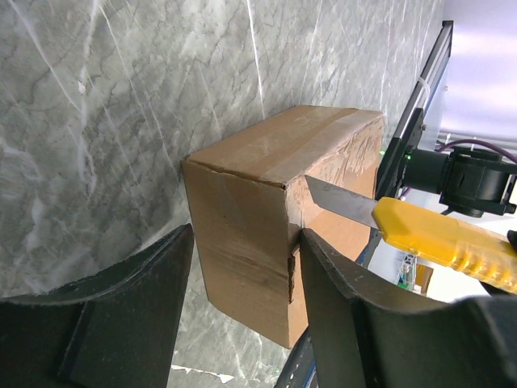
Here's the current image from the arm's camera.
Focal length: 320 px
Is the pixel column number of the blade lower than that of the image's centre column? Answer in JSON. Answer: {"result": "no"}
Would taping a card over the right half of the image leave the blade mostly uncovered? Answer in JSON. Answer: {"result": "no"}
